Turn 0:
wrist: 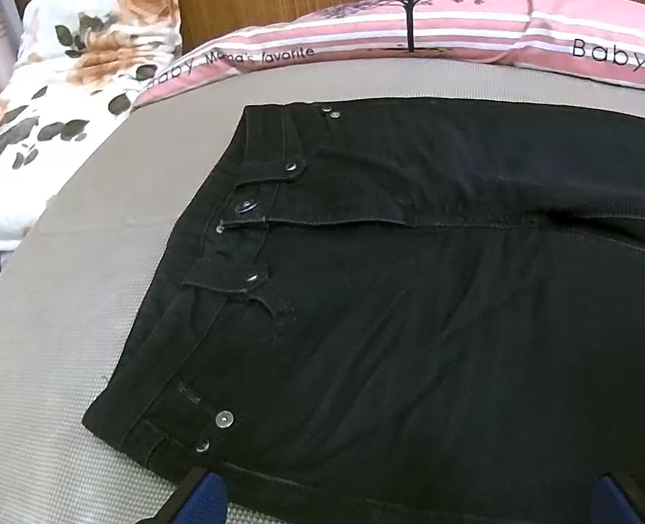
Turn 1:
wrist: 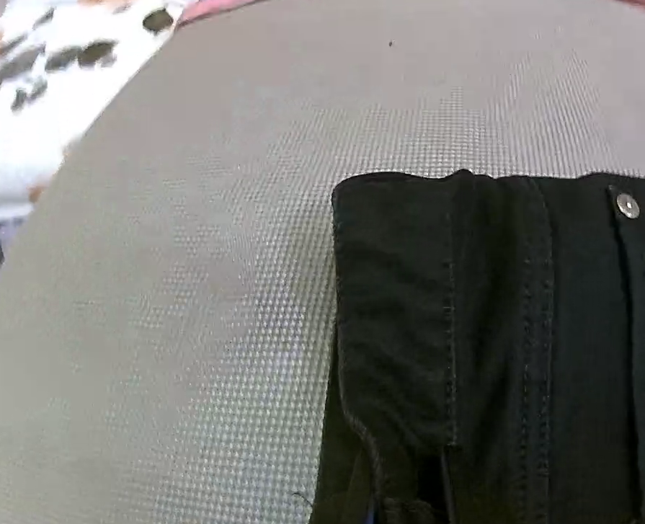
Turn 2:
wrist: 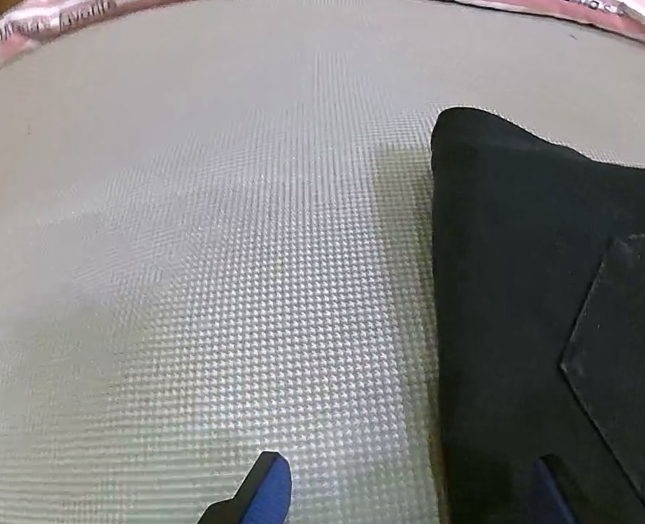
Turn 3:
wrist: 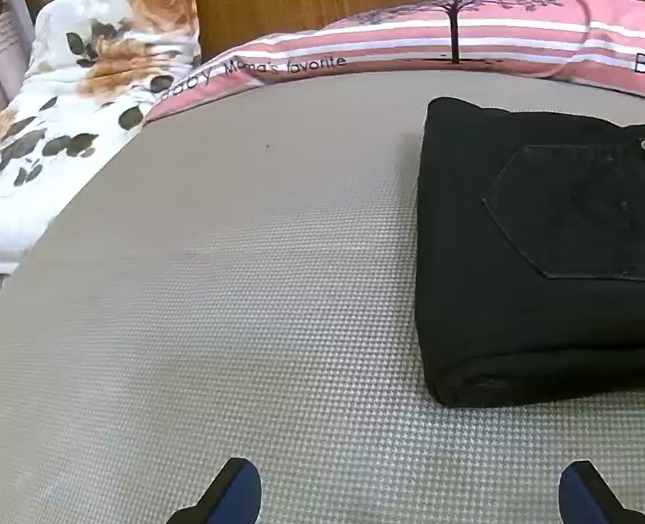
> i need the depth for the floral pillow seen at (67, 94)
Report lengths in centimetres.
63.1
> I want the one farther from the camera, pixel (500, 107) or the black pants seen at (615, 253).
pixel (500, 107)
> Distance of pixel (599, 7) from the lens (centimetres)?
34.9
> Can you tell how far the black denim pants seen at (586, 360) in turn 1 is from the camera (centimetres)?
10.6
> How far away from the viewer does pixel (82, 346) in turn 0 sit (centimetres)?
29.5
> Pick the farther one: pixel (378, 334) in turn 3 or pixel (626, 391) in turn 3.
pixel (378, 334) in turn 3
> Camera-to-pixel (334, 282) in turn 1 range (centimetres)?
18.3
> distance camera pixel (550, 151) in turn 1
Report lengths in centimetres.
20.5
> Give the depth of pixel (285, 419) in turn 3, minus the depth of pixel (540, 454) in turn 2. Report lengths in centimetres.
7.8
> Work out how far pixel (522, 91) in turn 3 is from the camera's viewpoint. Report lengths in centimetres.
39.0
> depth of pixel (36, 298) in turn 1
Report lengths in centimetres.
22.9
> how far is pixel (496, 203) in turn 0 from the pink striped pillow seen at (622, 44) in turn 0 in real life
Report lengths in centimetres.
33.8
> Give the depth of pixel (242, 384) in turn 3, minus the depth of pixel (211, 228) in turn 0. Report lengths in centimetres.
-10.3
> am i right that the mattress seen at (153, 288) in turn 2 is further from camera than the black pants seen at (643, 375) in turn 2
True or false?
true
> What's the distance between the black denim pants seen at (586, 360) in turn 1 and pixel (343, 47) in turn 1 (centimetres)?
28.3
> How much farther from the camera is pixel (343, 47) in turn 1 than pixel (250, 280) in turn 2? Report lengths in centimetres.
12.1
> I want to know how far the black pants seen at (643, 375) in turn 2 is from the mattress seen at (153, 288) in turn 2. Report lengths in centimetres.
20.2
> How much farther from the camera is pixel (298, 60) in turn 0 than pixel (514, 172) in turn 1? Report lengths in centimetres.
34.6
